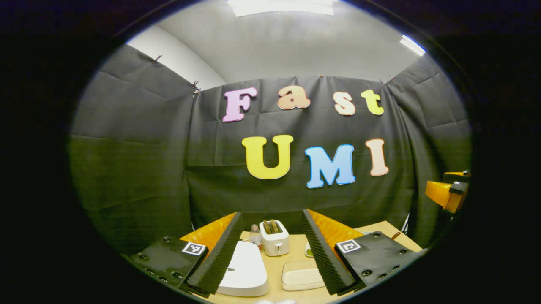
The small bottle @ (x=255, y=234) lies at roughly five hundred ninety-one millimetres from the camera.
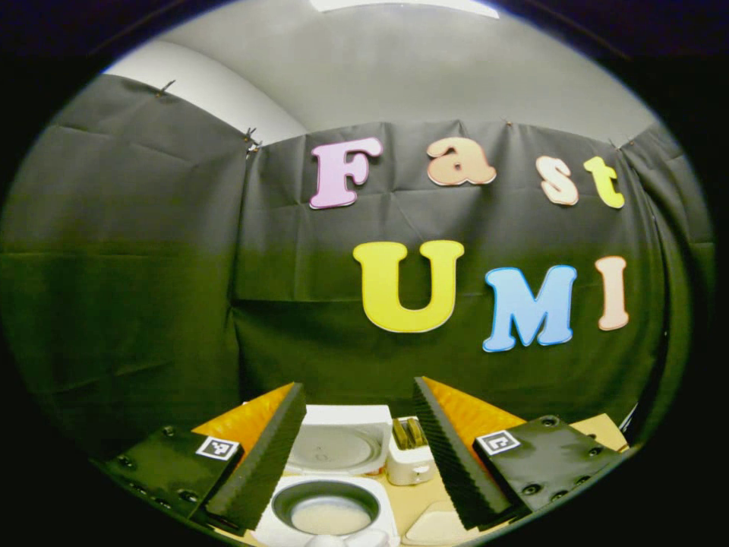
Pixel (x=269, y=411) lies at roughly one hundred one millimetres from the camera.
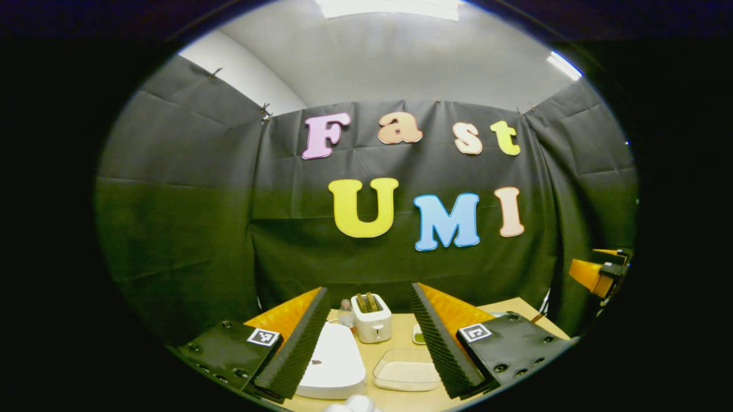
Pixel (x=405, y=109) lies at roughly one thousand three millimetres from the camera.
